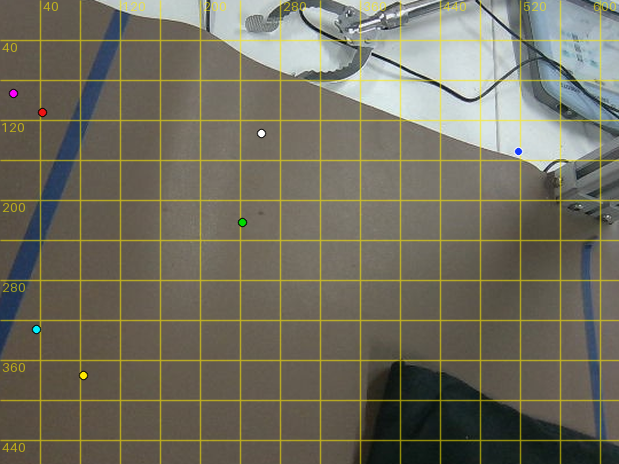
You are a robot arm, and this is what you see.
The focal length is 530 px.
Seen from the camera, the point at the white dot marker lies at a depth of 36.5 centimetres.
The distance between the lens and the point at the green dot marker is 33.6 centimetres.
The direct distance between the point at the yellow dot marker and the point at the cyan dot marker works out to 3.3 centimetres.
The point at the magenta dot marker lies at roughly 30.6 centimetres from the camera.
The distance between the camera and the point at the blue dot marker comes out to 62.5 centimetres.
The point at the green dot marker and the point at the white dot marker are 6.9 centimetres apart.
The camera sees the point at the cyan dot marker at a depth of 27.0 centimetres.
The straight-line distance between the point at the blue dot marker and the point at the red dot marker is 51.1 centimetres.
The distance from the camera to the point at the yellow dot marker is 27.1 centimetres.
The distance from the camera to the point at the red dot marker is 30.9 centimetres.
